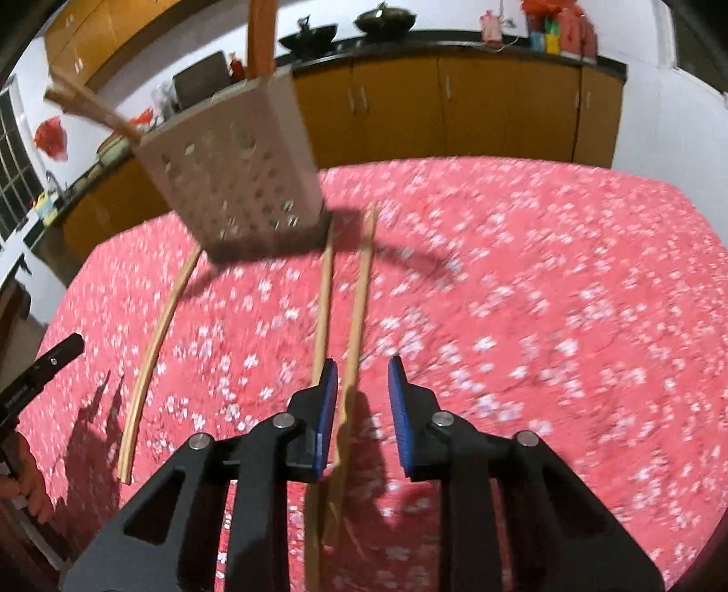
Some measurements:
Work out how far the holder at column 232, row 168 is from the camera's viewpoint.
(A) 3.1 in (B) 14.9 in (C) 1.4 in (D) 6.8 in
D

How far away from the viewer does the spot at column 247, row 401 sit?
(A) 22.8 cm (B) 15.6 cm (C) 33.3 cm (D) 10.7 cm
B

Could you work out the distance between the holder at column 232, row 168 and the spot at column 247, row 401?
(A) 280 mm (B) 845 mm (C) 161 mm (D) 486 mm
C

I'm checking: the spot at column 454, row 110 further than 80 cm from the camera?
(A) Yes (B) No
A

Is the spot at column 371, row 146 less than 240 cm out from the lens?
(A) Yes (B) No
A

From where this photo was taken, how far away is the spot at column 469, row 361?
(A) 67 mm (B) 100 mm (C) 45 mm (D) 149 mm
D

